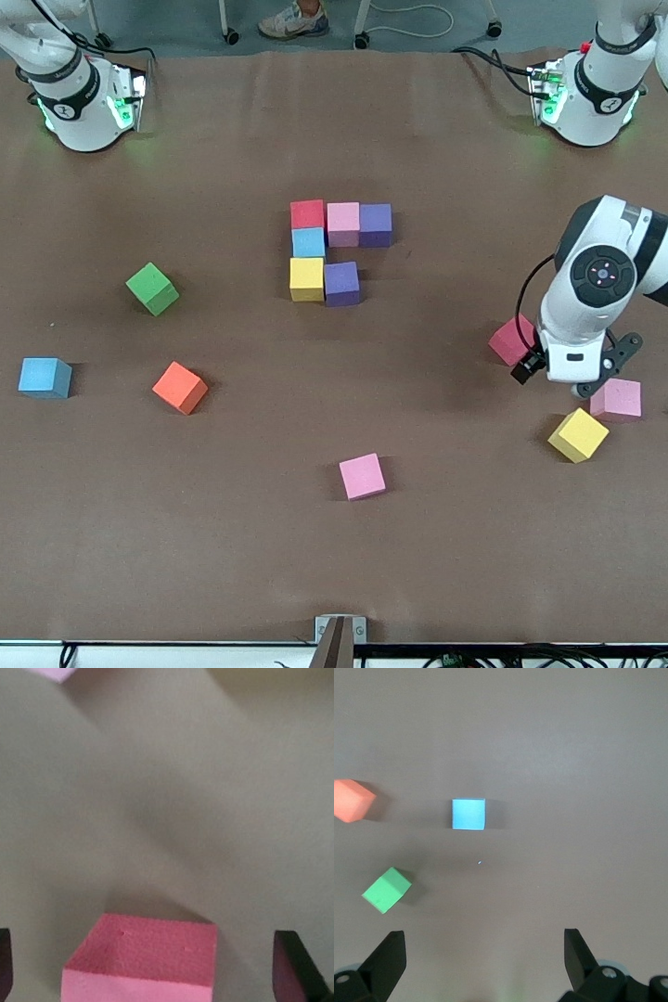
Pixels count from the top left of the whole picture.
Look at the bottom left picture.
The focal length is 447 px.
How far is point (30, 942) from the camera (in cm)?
24.0
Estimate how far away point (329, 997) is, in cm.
10.9
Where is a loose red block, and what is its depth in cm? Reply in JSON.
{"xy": [138, 997], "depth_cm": 17.0}
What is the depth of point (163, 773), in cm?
22.0
